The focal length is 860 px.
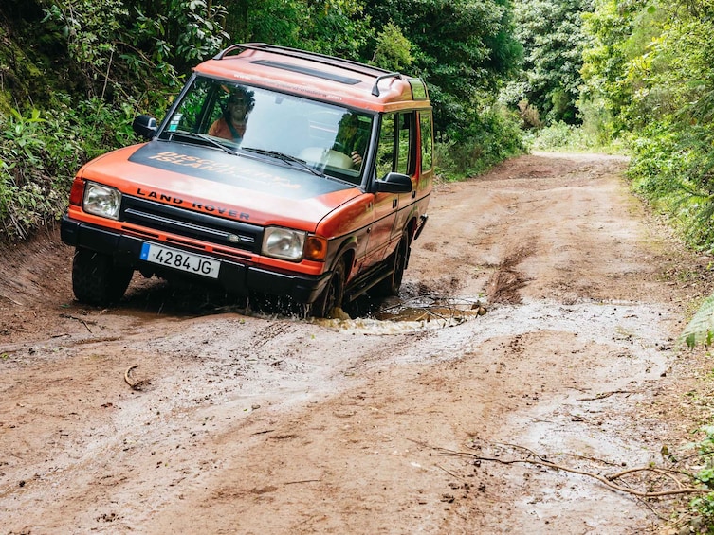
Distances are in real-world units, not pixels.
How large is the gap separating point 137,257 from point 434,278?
5.11 meters

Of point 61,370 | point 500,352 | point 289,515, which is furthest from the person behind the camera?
point 500,352

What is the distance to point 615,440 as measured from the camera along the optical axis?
13.9 ft

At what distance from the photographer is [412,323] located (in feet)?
24.9

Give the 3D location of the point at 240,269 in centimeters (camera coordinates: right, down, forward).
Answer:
(-82, 1, 600)

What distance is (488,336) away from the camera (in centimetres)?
642

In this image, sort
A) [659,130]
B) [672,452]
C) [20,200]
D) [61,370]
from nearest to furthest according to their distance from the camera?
[672,452]
[61,370]
[20,200]
[659,130]

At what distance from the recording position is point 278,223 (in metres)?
5.92

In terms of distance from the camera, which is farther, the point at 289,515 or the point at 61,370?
the point at 61,370

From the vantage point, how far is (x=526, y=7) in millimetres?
52148

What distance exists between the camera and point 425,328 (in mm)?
7306

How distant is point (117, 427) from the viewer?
13.7 feet

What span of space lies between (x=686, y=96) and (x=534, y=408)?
10973 mm

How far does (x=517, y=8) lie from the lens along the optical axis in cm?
5230

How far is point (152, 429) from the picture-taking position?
13.6 ft

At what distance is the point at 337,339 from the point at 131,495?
289 cm

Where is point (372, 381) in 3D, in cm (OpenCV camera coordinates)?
(9, 67, 507)

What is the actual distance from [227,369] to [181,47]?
6.99 m

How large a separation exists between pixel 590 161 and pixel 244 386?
1084 inches

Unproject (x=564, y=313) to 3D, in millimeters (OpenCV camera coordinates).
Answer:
(1779, 398, 7348)

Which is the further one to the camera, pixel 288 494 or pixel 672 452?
pixel 672 452

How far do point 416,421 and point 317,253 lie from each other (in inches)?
80.7

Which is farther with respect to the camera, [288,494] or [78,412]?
[78,412]
